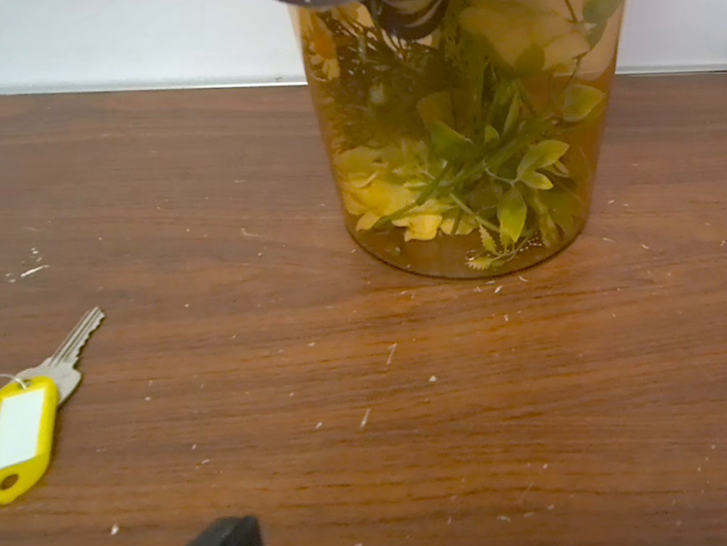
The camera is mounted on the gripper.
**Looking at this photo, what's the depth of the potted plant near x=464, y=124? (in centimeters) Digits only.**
22.8

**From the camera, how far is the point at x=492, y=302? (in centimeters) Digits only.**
26.3

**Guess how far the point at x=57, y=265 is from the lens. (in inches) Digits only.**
13.4

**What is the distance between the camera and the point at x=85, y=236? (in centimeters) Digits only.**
35.9

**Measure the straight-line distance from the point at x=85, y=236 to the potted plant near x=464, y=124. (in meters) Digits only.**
0.238

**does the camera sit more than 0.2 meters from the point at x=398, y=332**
Yes

